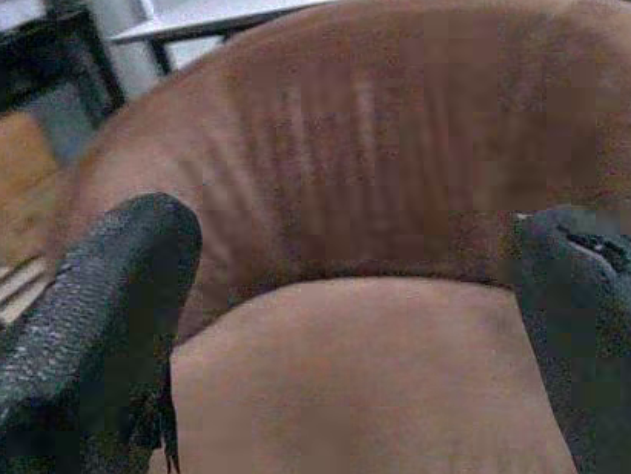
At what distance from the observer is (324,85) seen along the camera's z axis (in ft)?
2.674

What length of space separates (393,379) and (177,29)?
73.4 cm

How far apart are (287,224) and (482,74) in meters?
0.326

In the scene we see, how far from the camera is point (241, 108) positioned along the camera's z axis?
2.780 ft

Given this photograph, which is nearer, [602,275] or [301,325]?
[602,275]

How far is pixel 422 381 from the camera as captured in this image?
65.5cm

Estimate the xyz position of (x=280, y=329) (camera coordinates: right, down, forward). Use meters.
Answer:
(-0.045, 0.116, 0.808)

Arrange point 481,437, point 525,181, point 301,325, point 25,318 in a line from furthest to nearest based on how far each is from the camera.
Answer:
point 301,325 > point 525,181 > point 481,437 > point 25,318

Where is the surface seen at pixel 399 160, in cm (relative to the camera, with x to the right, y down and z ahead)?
(10.6, -9.7, 78.4)

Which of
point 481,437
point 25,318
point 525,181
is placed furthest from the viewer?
point 525,181

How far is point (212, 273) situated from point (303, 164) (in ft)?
0.642

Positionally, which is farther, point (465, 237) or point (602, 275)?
point (465, 237)

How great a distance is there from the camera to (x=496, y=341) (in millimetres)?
697

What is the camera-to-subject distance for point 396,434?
0.600m

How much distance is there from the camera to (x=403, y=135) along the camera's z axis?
77.5 cm

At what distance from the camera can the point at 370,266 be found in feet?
2.821

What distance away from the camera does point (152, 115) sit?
0.843 metres

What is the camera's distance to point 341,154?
0.814 metres

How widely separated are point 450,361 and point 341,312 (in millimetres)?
172

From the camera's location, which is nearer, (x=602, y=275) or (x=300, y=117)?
(x=602, y=275)

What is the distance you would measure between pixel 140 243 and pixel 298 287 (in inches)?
31.81

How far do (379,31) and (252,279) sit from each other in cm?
38.4

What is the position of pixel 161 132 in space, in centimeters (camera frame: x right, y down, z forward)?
(-20.8, -14.1, 83.7)
